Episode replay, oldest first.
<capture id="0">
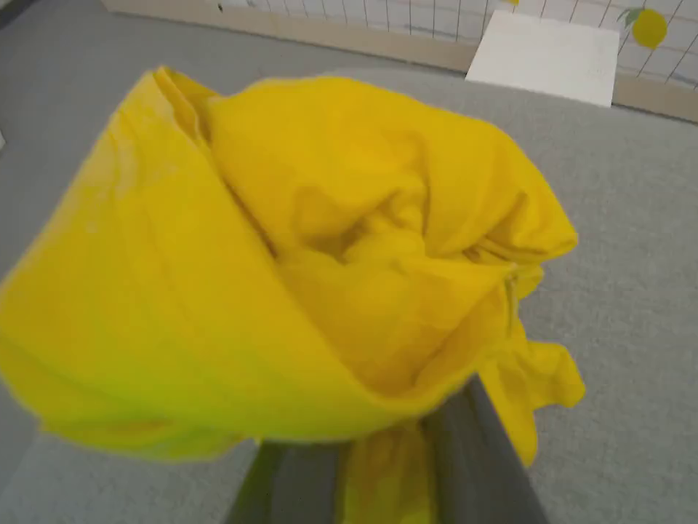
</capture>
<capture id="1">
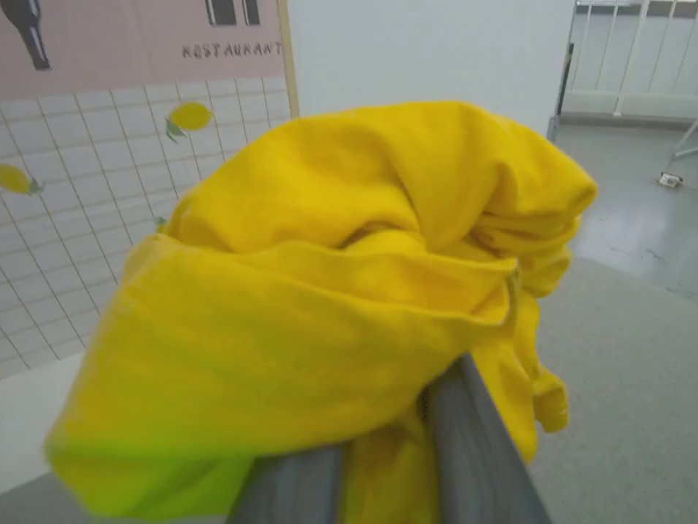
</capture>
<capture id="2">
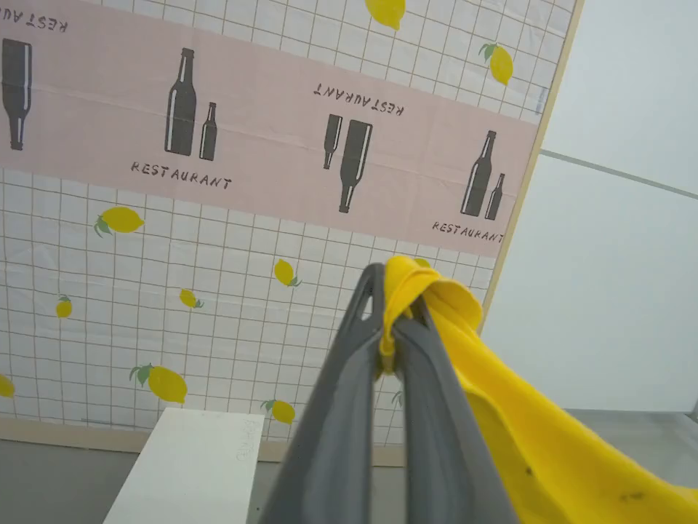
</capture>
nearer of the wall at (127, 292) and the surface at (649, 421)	wall at (127, 292)
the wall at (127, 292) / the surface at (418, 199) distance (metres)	0.627
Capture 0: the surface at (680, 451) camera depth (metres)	0.124
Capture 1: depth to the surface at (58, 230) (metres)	0.565
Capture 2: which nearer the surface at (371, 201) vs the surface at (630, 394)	surface at (371, 201)
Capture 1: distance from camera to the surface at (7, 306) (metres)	0.633
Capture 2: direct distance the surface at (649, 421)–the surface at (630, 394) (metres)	0.283
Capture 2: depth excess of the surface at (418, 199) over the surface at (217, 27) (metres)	0.143
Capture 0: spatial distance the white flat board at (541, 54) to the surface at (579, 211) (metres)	0.516
